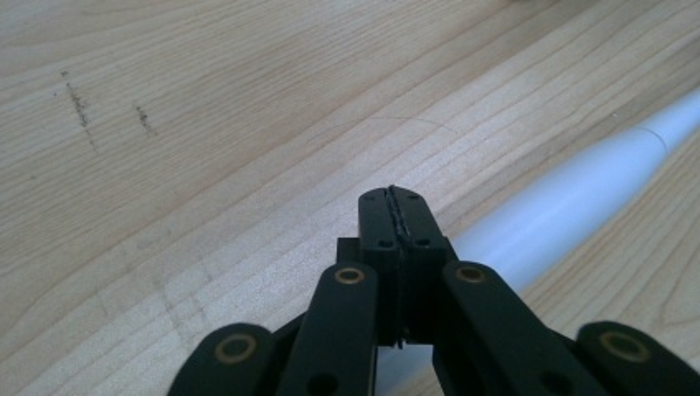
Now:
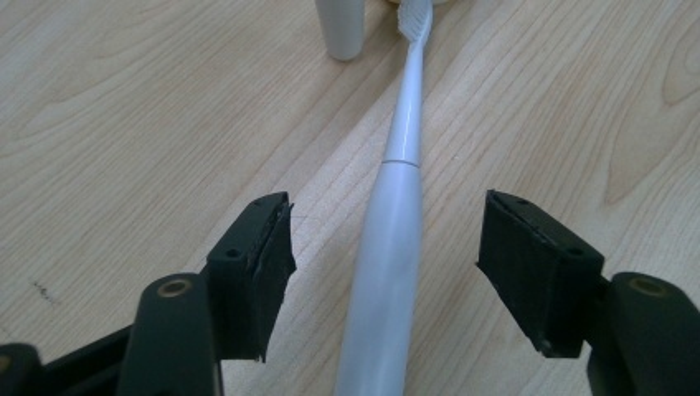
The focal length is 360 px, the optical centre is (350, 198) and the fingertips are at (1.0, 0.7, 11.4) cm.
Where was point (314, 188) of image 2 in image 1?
[456, 102]
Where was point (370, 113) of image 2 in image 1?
[530, 49]
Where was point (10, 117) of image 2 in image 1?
out of view
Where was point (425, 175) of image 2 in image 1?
[578, 122]
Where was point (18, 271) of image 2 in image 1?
[126, 91]
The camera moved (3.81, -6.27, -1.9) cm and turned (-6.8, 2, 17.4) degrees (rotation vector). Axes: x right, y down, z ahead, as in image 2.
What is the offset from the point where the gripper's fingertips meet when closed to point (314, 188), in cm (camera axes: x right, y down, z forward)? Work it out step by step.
Match in image 1: (456, 102)
Lens distortion: small
Without the rotation = (456, 102) rotated by (6.8, -2, -17.4) degrees = (406, 29)
Parallax in y = 29 − 188 = -159 px
Pixels from centre = 29 − 198 = -169 px
Depth = (focal length × move down − pixels from centre × move ahead) / parallax = (360 × (-6.27) − (-169) × (-1.9)) / (-159) = (-2257.2 − 321.1) / (-159) = -2578.3 / (-159) = 16.2 cm
Right of the camera = (x − centre x) × depth / focal length = (314 − 350) × 16.2 / 360 = -1.6 cm
Down from the camera = (y − centre y) × depth / focal length = (188 − 198) × 16.2 / 360 = -0.5 cm
Offset = (right, down, depth) − fingertips = (-1.6, -0.5, 16.2) − (1.0, 0.7, 11.4) = (-2.6, -1.2, 4.8) cm
Between the fingers? no
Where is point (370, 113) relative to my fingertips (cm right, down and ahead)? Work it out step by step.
Match in image 1: (530, 49)
Lens distortion: small
Without the rotation = (530, 49) rotated by (6.8, -2, -17.4) degrees = (464, -50)
Parallax in y = -50 − 113 = -163 px
Pixels from centre = -50 − 198 = -248 px
Depth = (focal length × move down − pixels from centre × move ahead) / parallax = (360 × (-6.27) − (-248) × (-1.9)) / (-163) = (-2257.2 − 471.2) / (-163) = -2728.4 / (-163) = 16.7 cm
Right of the camera = (x − centre x) × depth / focal length = (370 − 350) × 16.7 / 360 = 0.9 cm
Down from the camera = (y − centre y) × depth / focal length = (113 − 198) × 16.7 / 360 = -3.9 cm
Offset = (right, down, depth) − fingertips = (0.9, -3.9, 16.7) − (1.0, 0.7, 11.4) = (-0.1, -4.6, 5.3) cm
Between the fingers? no
